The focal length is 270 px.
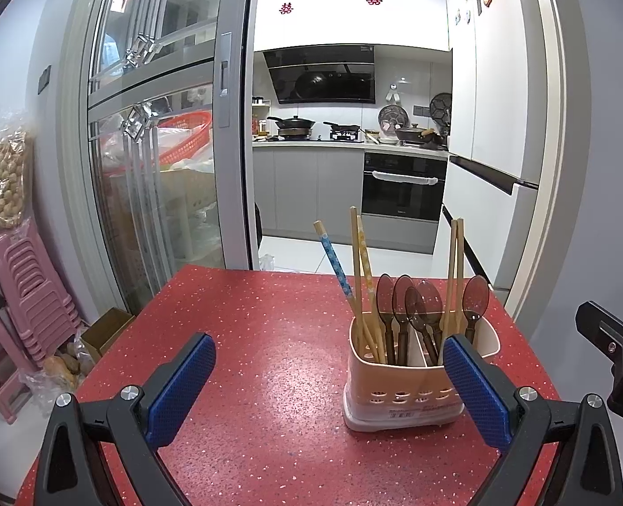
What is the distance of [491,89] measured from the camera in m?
0.588

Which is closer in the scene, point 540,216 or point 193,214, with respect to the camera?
point 540,216

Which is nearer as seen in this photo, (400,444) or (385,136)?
(400,444)

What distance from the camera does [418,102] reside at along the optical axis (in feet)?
6.370

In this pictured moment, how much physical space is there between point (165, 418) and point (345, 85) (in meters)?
2.470

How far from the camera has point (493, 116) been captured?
1.959 ft

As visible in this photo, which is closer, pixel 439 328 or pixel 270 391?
pixel 439 328

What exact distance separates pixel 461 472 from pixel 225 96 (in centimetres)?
73.6

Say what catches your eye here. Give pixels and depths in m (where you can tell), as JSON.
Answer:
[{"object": "sliding glass door", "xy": [158, 153]}, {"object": "utensil holder", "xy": [403, 392], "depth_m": 0.231}]

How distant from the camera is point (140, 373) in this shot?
1.113 ft

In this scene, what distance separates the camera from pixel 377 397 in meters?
0.241

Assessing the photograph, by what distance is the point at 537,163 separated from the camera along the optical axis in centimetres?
42.9

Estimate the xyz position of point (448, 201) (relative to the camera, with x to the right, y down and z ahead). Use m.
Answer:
(0.675, -0.260, 1.216)

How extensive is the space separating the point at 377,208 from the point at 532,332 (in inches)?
61.75

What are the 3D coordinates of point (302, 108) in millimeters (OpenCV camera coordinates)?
(-96, -1306, 2219)

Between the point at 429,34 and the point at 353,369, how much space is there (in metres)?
2.182

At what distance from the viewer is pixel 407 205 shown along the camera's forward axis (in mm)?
1854

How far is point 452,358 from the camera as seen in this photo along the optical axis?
92 millimetres
